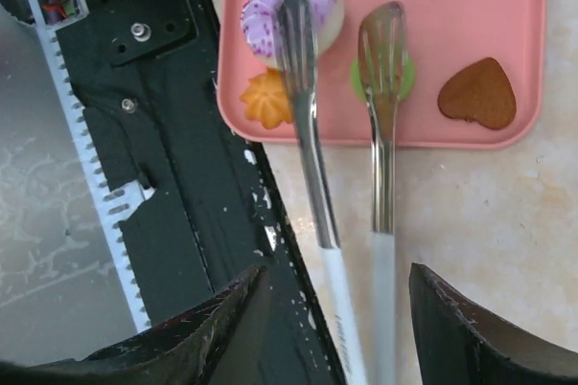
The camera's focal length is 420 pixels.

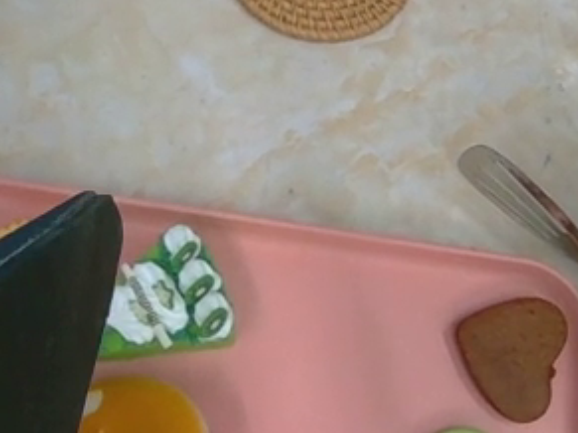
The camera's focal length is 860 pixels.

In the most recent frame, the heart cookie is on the right.
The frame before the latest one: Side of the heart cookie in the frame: right.
